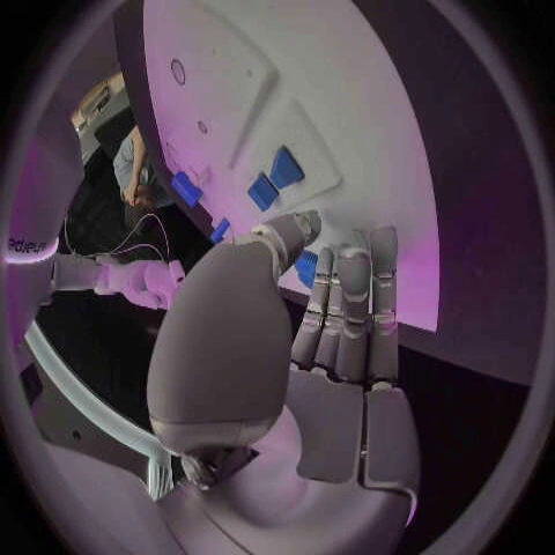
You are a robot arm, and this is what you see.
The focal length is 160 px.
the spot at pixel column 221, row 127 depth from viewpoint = 0.11 m
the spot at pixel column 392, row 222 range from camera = 0.09 m
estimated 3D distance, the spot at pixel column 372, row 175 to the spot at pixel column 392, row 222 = 0.03 m
